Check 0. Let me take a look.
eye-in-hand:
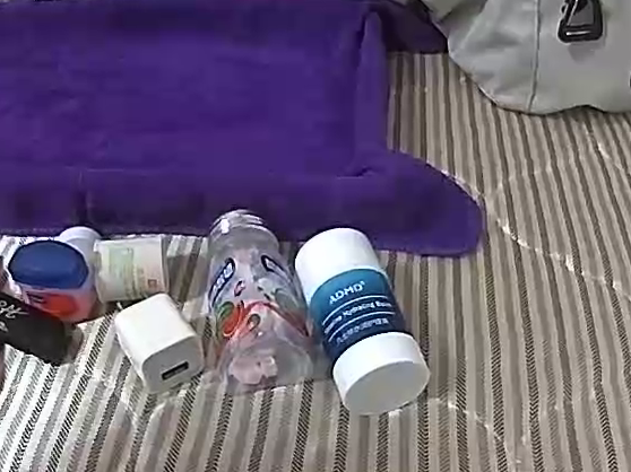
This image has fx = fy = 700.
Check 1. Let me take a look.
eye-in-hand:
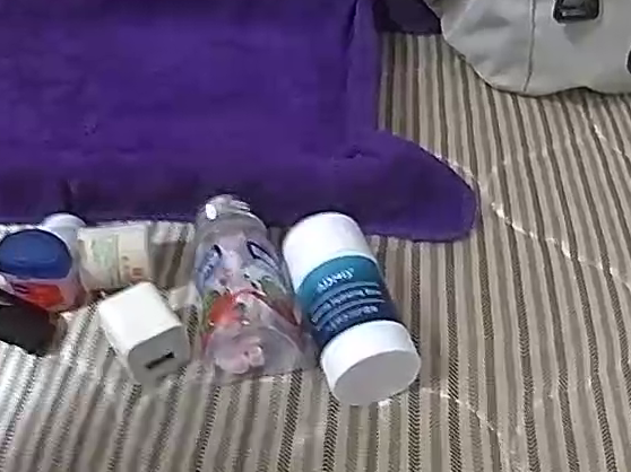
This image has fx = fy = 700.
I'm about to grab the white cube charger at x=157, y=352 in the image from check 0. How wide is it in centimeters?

3 cm.

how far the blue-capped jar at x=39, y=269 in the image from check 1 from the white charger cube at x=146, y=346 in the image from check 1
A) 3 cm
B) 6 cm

B

